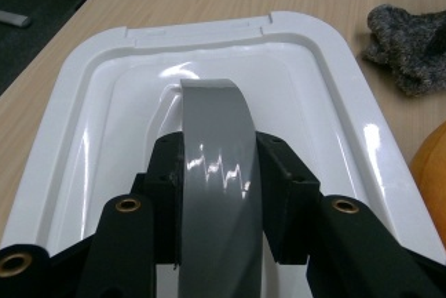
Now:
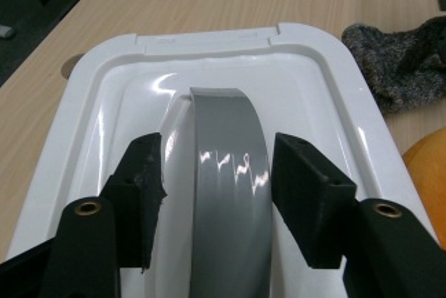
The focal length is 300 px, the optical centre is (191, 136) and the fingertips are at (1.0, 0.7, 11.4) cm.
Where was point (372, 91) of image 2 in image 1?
[394, 73]
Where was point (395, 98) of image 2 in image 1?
[423, 79]
